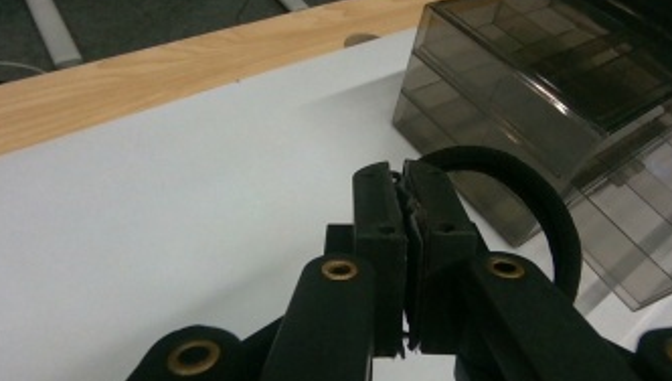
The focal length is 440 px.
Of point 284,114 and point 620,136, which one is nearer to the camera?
point 620,136

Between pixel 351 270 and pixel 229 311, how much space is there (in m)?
0.18

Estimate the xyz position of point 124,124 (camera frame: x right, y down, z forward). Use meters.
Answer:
(-0.149, -0.047, 0.315)

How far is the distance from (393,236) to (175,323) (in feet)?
0.63

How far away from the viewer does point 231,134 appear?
0.32m

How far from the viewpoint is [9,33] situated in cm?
135.7

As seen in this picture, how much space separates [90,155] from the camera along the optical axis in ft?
0.97

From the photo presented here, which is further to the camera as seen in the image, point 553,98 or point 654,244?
point 654,244

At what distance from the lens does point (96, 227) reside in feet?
0.86

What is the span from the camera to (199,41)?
415 mm

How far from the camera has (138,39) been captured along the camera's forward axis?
4.584ft

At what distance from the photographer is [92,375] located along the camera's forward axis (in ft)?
0.71

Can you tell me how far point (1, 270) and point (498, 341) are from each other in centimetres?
27.1

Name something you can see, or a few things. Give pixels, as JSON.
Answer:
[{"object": "black ring", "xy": [517, 193]}]

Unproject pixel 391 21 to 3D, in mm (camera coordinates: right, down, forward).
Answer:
(62, -187, 481)

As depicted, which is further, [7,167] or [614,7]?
[614,7]

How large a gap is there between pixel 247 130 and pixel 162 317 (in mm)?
145

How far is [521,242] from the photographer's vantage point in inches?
11.15
